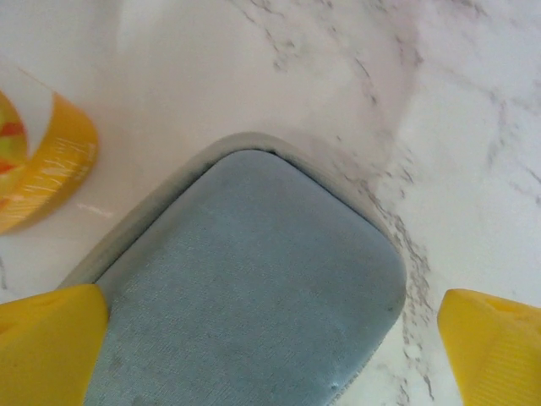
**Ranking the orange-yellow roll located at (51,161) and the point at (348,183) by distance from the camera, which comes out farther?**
point at (348,183)

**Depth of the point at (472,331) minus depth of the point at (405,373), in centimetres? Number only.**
-4.3

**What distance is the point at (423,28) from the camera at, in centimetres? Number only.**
12.8

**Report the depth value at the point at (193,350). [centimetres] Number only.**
9.5

